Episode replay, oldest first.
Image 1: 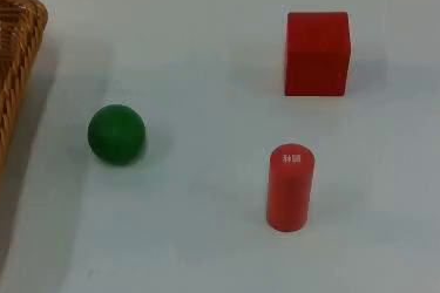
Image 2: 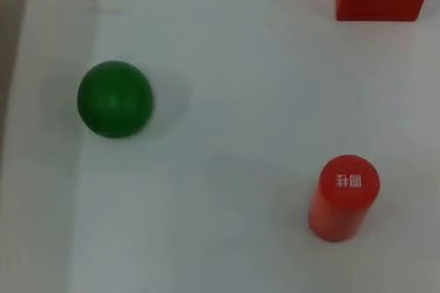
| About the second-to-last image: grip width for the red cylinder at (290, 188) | 3 cm |
